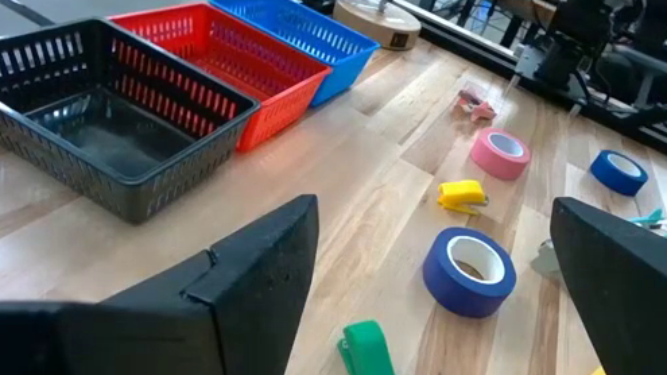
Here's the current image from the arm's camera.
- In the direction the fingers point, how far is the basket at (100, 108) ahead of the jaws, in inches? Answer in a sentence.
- The along-axis distance from the fingertips to the basket at (100, 108) works out to 9.1 inches.
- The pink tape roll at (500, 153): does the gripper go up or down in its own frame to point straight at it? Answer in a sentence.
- In the gripper's frame, the vertical direction toward the pink tape roll at (500, 153) is down.
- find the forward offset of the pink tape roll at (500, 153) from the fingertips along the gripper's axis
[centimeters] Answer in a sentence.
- The approach depth from the fingertips to the pink tape roll at (500, 153) is about 33.2 centimeters.
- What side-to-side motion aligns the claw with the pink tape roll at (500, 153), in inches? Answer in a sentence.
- In the left-right direction, the pink tape roll at (500, 153) is displaced from the claw by 3.8 inches right.
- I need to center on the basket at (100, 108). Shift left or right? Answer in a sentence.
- The basket at (100, 108) lies to the gripper's left.
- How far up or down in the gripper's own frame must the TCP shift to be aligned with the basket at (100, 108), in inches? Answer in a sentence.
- The gripper's vertical error to the basket at (100, 108), expressed in its own frame, is 1.2 inches down.
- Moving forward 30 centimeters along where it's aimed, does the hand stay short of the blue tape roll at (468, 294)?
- No
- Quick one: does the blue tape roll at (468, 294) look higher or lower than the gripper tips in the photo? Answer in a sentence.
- The blue tape roll at (468, 294) is lower in the photo.
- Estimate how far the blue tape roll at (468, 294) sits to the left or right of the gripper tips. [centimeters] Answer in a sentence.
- To be in line with the blue tape roll at (468, 294), the fingertips should slide 3.5 centimeters right.
